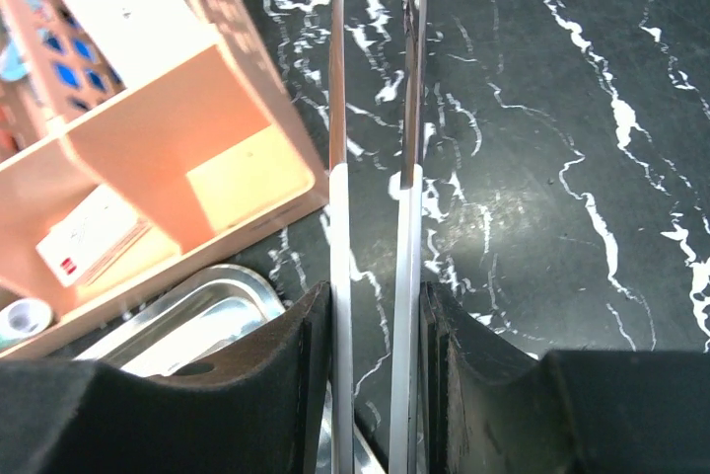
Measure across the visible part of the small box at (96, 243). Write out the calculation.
Real span ≈ 3.3 cm
Edges: (69, 214), (112, 261)
Apparent span = √((112 - 69)² + (261 - 214)²) = 64 px
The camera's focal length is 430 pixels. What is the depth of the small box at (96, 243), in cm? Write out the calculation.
Depth = focal length × real span / apparent span = 430 × 3.3 / 64 = 22.2 cm
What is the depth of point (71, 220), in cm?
23.1
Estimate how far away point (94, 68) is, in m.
0.23
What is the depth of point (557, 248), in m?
0.24
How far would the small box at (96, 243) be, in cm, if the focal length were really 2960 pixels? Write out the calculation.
Depth = focal length × real span / apparent span = 2960 × 3.3 / 64 = 152.6 cm
